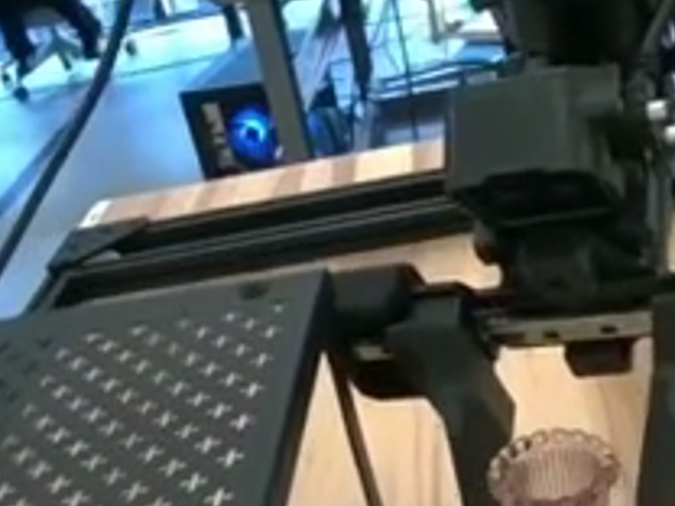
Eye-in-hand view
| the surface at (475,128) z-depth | 33.6 cm |
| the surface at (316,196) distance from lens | 79.0 cm |
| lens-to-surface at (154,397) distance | 31.9 cm |
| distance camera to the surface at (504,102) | 33.7 cm |
